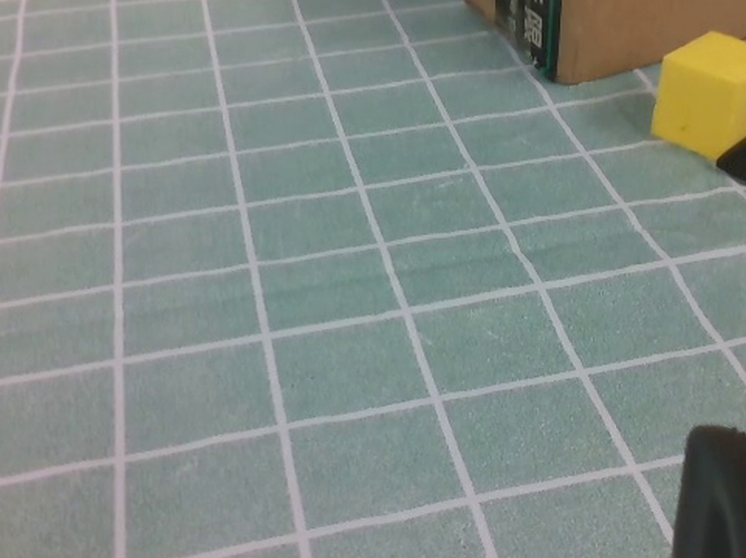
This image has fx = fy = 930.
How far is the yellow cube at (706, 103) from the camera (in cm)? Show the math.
Real span ≈ 4.9 cm
Opposite edges: (689, 148), (733, 38)
Apparent span = √((733 - 689)² + (148 - 38)²) = 118 px
Depth = focal length · real span / apparent span = 930 · 4.9 / 118 = 38.6 cm
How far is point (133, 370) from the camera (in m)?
0.321
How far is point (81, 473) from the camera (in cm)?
28.7
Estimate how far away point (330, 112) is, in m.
0.452
